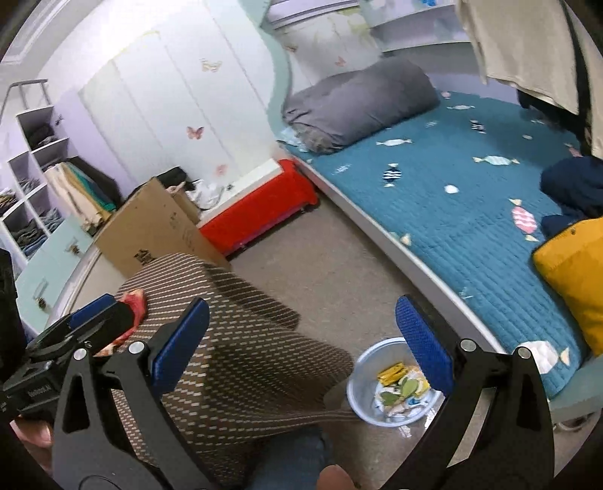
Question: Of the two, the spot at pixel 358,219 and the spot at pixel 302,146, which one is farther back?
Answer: The spot at pixel 302,146

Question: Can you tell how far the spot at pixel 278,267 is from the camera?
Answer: 1.36 m

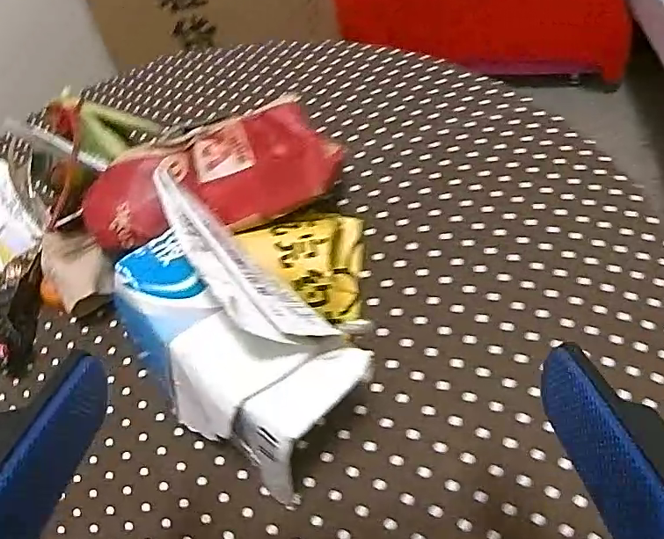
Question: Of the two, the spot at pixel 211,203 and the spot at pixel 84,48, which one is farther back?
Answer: The spot at pixel 84,48

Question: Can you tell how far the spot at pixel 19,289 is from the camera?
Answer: 0.26 m

